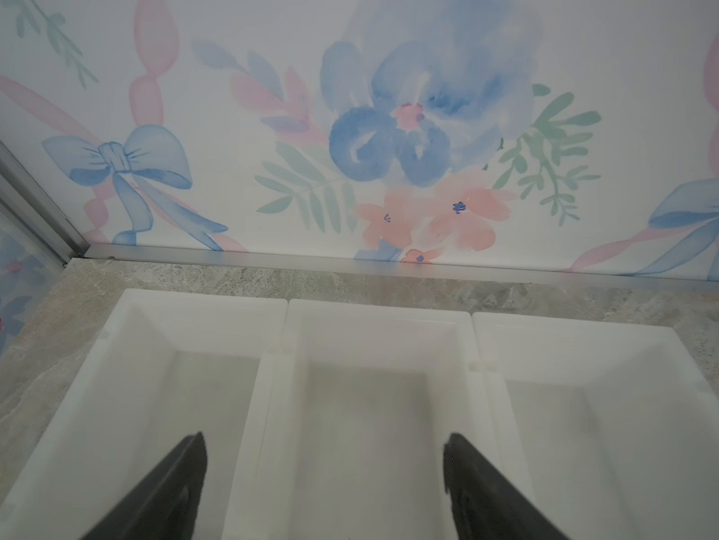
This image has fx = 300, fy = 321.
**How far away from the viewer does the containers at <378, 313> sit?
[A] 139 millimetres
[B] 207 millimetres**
B

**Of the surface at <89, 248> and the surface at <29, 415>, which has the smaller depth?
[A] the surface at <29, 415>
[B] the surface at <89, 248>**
A

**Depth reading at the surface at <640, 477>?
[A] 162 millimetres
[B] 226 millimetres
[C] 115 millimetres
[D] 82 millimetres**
B

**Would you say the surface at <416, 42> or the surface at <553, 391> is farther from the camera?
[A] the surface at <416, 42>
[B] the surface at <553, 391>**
B

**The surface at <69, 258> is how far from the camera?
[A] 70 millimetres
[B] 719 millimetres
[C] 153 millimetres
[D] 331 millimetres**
D

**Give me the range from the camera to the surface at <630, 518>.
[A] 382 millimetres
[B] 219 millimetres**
B

